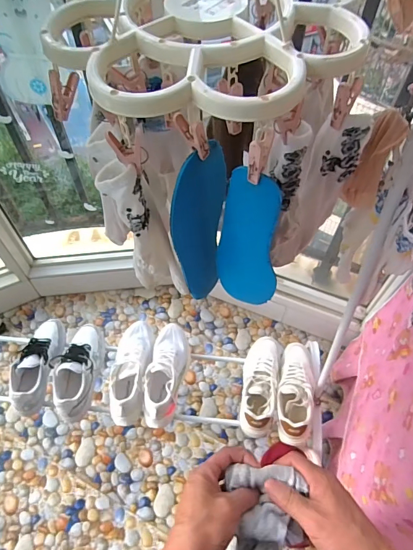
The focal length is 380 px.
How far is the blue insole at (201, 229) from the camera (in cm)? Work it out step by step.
Edges: (210, 140), (194, 298)
Physical size across the view ≈ 20.9 cm
Size in pixels = √((210 − 194)² + (298 − 140)²) = 159 px
Distance = focal length × physical size / size in pixels = 380 × 20.9 / 159 = 49.9 cm
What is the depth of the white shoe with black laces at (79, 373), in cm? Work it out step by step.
Edges: (93, 324), (62, 419)
Physical size across the view ≈ 29.3 cm
Size in pixels = √((93 − 62)² + (419 − 324)²) = 100 px
Distance = focal length × physical size / size in pixels = 380 × 29.3 / 100 = 111.3 cm
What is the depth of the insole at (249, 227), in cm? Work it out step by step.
Edges: (247, 167), (238, 300)
Physical size across the view ≈ 17.4 cm
Size in pixels = √((247 − 238)² + (300 − 167)²) = 133 px
Distance = focal length × physical size / size in pixels = 380 × 17.4 / 133 = 49.7 cm
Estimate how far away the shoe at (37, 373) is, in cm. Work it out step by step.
Edges: (53, 319), (17, 412)
Physical size across the view ≈ 29.6 cm
Size in pixels = √((53 − 17)² + (412 − 319)²) = 100 px
Distance = focal length × physical size / size in pixels = 380 × 29.6 / 100 = 112.5 cm
